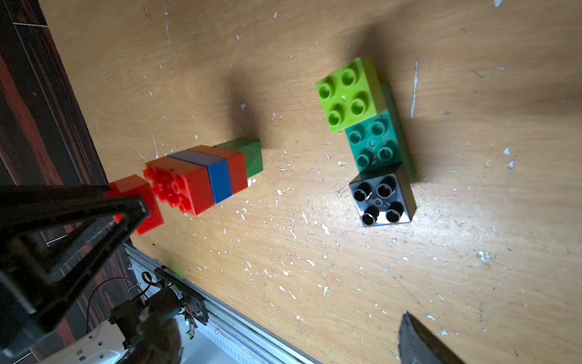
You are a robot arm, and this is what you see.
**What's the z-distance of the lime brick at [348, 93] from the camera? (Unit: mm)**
~144 mm

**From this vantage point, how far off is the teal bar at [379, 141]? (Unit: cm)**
~16.1 cm

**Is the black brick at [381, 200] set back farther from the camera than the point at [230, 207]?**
no

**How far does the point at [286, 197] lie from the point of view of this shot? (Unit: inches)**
~9.9 in

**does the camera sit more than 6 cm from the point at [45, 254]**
yes

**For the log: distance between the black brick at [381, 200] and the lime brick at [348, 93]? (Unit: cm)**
~6.4 cm

